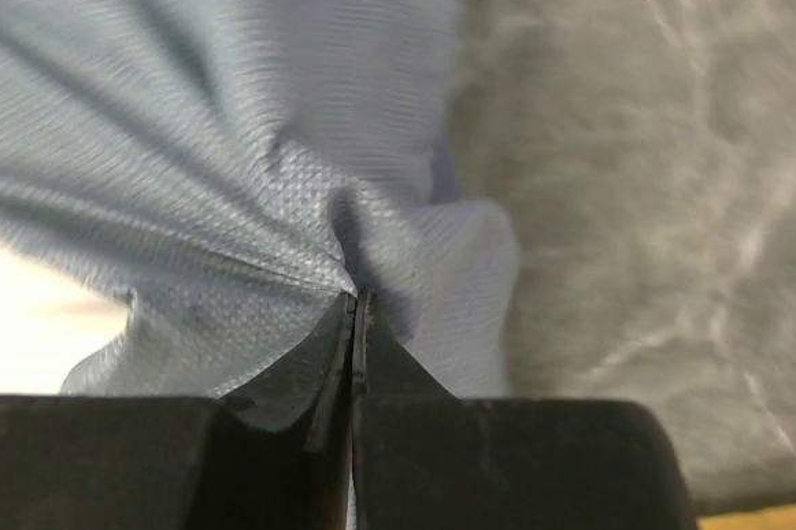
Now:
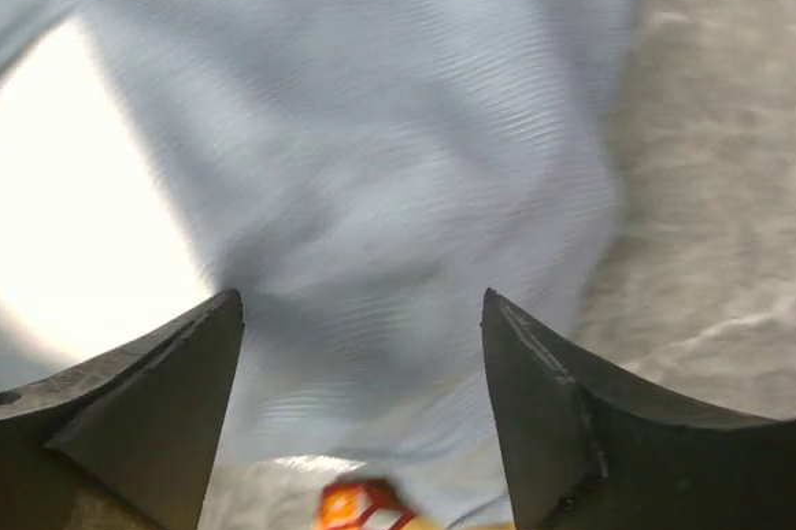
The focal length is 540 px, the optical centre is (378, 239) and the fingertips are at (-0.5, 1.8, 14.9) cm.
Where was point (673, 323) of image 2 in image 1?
[574, 355]
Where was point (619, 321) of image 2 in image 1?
[521, 358]
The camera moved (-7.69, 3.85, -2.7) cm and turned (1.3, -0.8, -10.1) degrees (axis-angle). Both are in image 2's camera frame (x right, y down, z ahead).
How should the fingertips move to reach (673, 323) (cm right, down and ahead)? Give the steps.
In image 1: (574, 355)
Lens distortion: small
Corrected for the turn = (574, 355) rotated by (-1.3, 0.8, 10.1) degrees = (559, 402)
Disparity in x = 559 - 673 = -114 px
Pixels from centre = 559 - 378 = 181 px
Depth = (focal length * move right - pixels from centre * move ahead) / disparity = (540 * (-7.69) - 181 * (-2.7)) / (-114) = (-4152.6 - (-488.7)) / (-114) = -3663.9 / (-114) = 32.1 cm
Right of the camera: about 17.7 cm
Down from the camera: about 5.1 cm
From the fingertips = (right, down, depth) - fingertips = (17.7, 5.1, 32.1) - (-0.5, 1.8, 14.9) = (18.2, 3.3, 17.2) cm
Between the fingers? no
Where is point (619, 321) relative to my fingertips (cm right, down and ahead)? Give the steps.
In image 1: (521, 358)
Lens distortion: small
Corrected for the turn = (521, 358) rotated by (-1.3, 0.8, 10.1) degrees = (505, 395)
Disparity in x = 505 - 619 = -114 px
Pixels from centre = 505 - 378 = 127 px
Depth = (focal length * move right - pixels from centre * move ahead) / disparity = (540 * (-7.69) - 127 * (-2.7)) / (-114) = (-4152.6 - (-342.9)) / (-114) = -3809.7 / (-114) = 33.4 cm
Right of the camera: about 15.1 cm
Down from the camera: about 5.1 cm
From the fingertips = (right, down, depth) - fingertips = (15.1, 5.1, 33.4) - (-0.5, 1.8, 14.9) = (15.6, 3.3, 18.5) cm
Between the fingers? no
